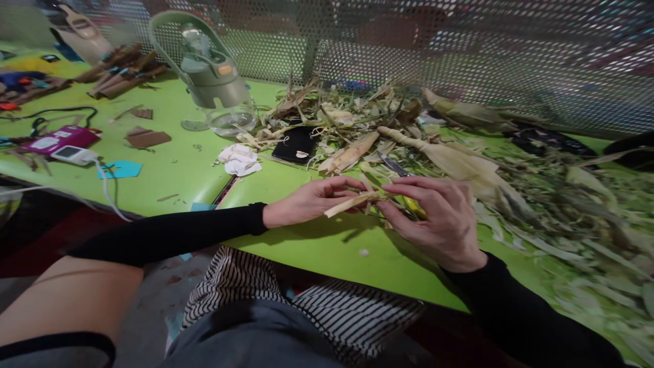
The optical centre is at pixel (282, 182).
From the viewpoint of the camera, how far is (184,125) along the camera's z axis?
15.48 inches

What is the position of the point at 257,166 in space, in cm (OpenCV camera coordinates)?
(-5.0, -4.3, 32.3)

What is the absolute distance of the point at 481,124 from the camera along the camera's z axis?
39.2 cm

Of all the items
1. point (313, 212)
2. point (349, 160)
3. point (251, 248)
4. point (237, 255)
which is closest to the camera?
point (313, 212)

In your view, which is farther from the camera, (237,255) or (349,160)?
(237,255)

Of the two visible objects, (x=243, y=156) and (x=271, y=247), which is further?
(x=243, y=156)

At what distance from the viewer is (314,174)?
32.0 centimetres

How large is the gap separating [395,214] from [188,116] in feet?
1.676

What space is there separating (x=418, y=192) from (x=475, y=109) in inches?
17.34

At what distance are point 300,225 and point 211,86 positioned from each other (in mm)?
331

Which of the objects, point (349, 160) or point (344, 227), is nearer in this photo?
point (344, 227)

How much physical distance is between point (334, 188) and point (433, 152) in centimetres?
26.7

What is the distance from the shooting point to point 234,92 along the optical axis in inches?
11.49

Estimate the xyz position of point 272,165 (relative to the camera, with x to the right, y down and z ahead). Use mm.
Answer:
(-21, -47, 326)

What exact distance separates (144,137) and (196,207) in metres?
0.263

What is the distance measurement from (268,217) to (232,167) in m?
0.164

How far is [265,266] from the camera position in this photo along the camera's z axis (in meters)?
0.454

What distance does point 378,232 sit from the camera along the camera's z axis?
259 mm

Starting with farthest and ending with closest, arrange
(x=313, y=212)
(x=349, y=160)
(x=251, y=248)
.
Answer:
(x=349, y=160), (x=251, y=248), (x=313, y=212)

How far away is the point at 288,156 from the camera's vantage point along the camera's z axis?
33.7cm

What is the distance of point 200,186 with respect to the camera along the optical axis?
296 mm

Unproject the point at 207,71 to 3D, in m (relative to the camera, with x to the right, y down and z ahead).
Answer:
(-0.112, -0.218, 0.240)

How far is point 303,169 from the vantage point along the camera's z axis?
1.064ft
